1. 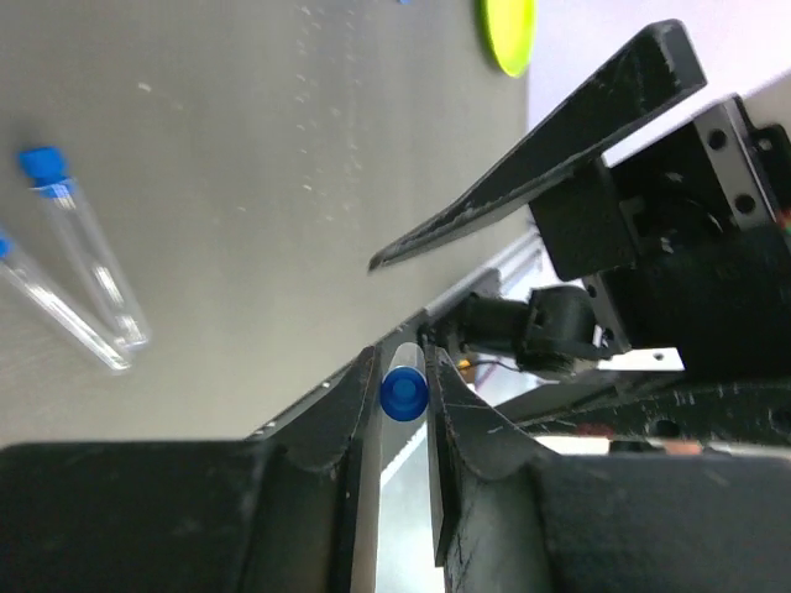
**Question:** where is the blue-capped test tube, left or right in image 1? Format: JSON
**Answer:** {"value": "left"}

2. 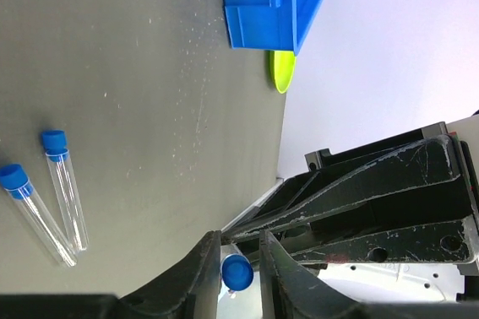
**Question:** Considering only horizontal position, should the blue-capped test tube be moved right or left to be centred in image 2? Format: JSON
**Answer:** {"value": "right"}

